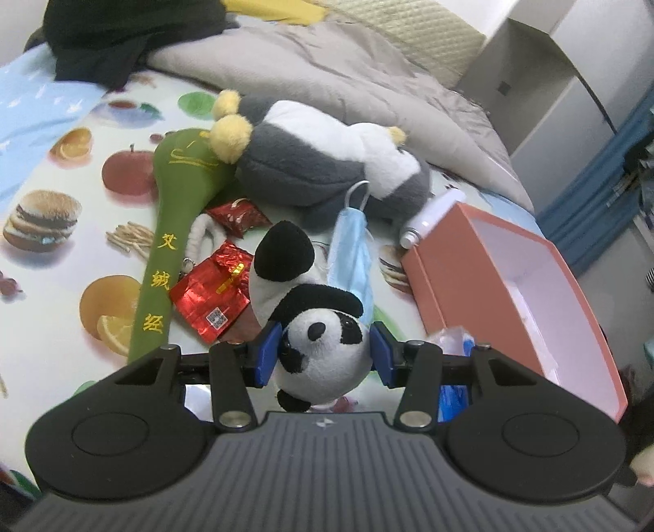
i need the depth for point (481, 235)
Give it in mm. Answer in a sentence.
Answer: Relative to the camera, point (481, 235) sits at a depth of 399 millimetres.
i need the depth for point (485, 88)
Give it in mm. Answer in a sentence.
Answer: Relative to the camera, point (485, 88) sits at a depth of 1725 millimetres.
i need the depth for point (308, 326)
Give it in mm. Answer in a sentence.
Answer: Relative to the camera, point (308, 326) sits at a depth of 138 millimetres.
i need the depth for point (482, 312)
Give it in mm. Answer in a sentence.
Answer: Relative to the camera, point (482, 312) sits at a depth of 286 millimetres.
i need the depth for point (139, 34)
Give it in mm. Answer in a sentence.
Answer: Relative to the camera, point (139, 34) sits at a depth of 382 millimetres.
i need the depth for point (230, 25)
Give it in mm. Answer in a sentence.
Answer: Relative to the camera, point (230, 25) sits at a depth of 725 millimetres.
